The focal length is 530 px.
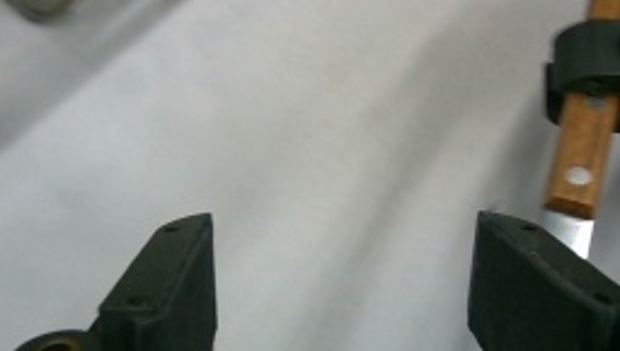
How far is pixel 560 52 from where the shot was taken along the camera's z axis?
16.7 cm

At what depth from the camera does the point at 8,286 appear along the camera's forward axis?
0.525 feet

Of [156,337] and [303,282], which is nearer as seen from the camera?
[156,337]

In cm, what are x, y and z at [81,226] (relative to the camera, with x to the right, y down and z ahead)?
(-7.6, 1.7, 17.2)

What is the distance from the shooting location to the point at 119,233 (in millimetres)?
174

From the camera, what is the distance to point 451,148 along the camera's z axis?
21.9 centimetres

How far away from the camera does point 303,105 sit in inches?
8.21

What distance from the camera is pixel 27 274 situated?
6.40 inches

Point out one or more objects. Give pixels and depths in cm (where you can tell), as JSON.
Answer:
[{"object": "blade", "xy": [565, 236]}, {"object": "handle", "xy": [592, 117], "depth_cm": 15.8}]

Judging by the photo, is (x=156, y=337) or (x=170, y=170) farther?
(x=170, y=170)

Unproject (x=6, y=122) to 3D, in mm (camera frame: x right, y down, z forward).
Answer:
(-103, -18, 177)

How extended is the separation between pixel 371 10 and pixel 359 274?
0.378 feet

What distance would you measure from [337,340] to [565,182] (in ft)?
0.292

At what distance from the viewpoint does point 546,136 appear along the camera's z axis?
234 millimetres

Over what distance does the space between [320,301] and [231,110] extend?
7.8 cm

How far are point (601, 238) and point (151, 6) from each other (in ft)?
0.680

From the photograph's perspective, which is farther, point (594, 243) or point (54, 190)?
point (594, 243)

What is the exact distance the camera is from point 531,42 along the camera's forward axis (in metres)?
0.250
